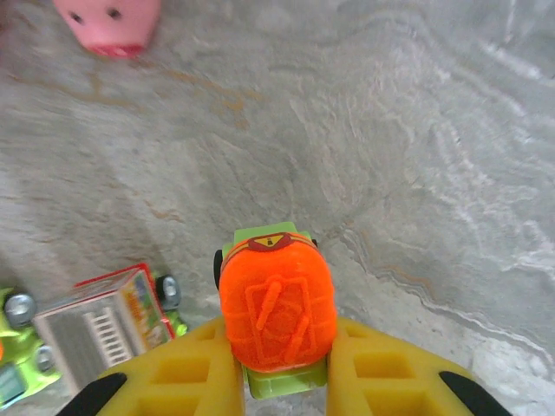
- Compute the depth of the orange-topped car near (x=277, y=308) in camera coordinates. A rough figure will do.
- 7 cm
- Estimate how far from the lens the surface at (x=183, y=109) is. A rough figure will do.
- 12 cm
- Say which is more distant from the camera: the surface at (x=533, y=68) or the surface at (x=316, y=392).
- The surface at (x=316, y=392)
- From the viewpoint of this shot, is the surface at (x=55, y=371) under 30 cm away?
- Yes
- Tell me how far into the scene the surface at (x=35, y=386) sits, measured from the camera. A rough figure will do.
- 13 cm
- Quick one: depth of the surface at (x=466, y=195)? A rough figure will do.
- 13 cm
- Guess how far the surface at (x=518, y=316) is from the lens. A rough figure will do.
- 14 cm
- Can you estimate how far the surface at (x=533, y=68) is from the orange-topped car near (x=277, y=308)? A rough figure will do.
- 13 cm
